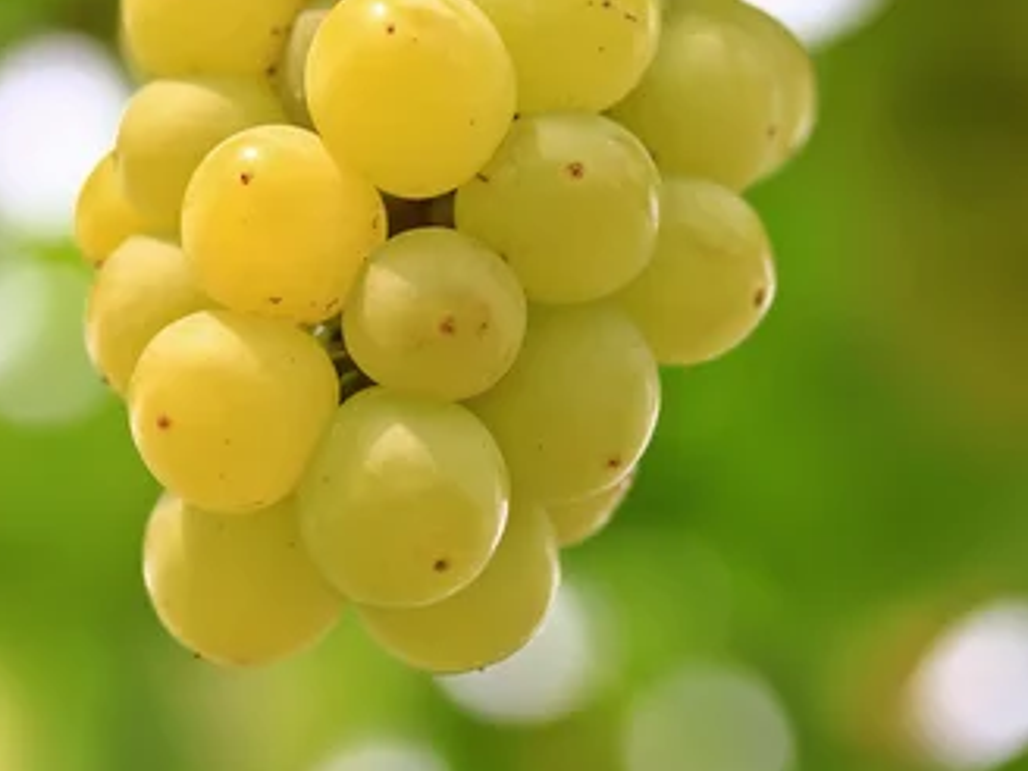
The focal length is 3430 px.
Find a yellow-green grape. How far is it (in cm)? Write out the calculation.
Position in the image: (402, 499)
Edges: (368, 603), (434, 402)
Span in the image = sqrt((434 - 368)^2 + (603 - 402)^2) = 212 px
True span ≈ 1.9 cm
Distance from the camera = focal length * true span / span in the image = 3430 * 1.9 / 212 = 30.7 cm
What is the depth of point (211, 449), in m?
0.311
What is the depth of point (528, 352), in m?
0.324
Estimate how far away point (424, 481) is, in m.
0.306
